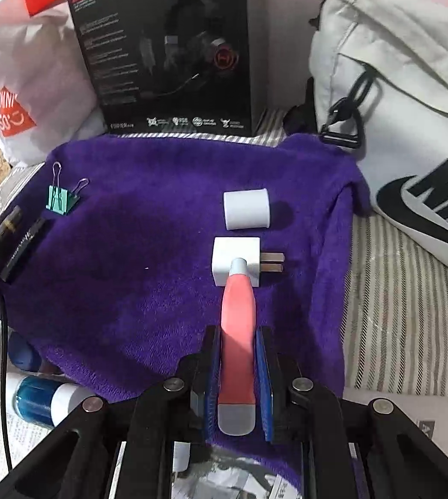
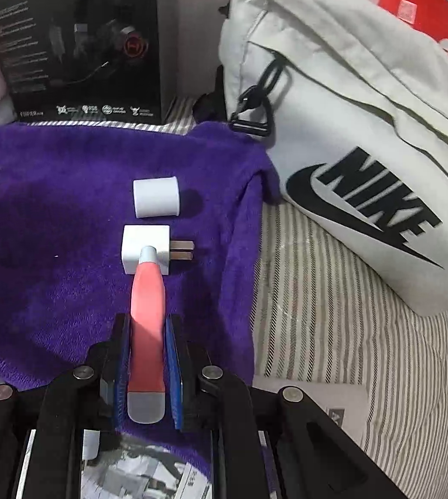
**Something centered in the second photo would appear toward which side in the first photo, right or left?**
Right.

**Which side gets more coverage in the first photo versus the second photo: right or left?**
Left.

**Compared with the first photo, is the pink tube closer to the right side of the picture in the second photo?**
No.

